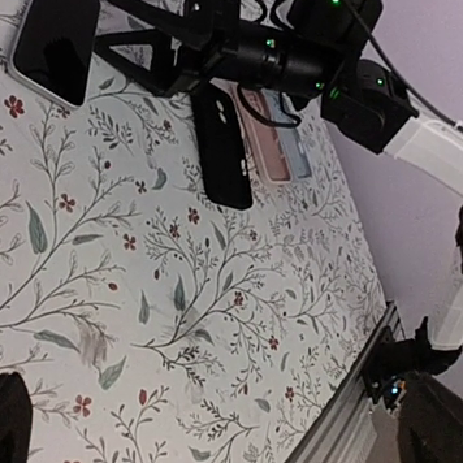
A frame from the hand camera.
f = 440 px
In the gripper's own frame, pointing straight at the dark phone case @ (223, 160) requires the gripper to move down.
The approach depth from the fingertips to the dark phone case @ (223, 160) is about 15.3 in.
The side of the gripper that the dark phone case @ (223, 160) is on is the right.
